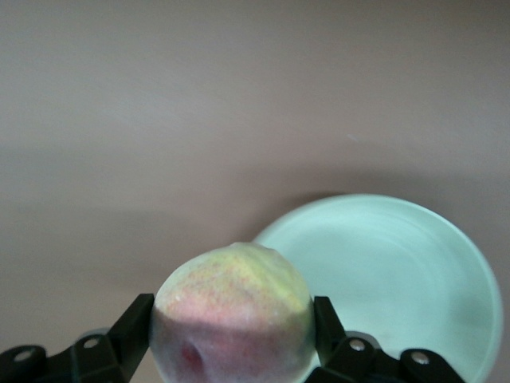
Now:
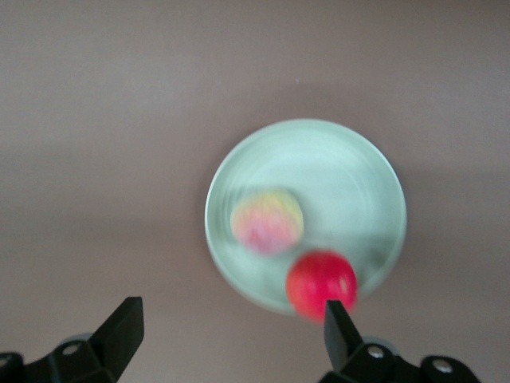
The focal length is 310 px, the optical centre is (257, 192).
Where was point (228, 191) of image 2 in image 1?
hidden
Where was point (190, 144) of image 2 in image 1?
[208, 214]
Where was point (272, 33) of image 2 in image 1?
[323, 74]
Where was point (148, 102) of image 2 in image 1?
[153, 158]
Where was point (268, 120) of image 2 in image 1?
[313, 187]
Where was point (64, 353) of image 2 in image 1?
on the gripper
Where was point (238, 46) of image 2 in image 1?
[277, 90]
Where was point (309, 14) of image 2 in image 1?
[374, 52]
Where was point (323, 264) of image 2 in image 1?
out of view
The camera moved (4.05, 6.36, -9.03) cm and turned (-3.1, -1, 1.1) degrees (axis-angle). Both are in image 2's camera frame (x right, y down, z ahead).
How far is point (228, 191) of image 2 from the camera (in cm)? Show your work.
Match in image 1: hidden, so can't triangulate
Depth by eye ≈ 36.5 cm
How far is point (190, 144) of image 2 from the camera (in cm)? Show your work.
Match in image 1: (208, 214)
Lens distortion: small
With the camera's turn undone = (208, 214) rotated by (3.1, 1, -1.1) degrees = (214, 198)
Disparity in y = 198 − 144 = 54 px
Pixels from centre = 198 − 192 = 6 px
Depth = (focal length × move down − pixels from centre × move ahead) ÷ disparity = (310 × 6.36 − 6 × (-9.03)) ÷ 54 = (1971.6 − (-54.18)) ÷ 54 = 2025.78 ÷ 54 = 37.5 cm
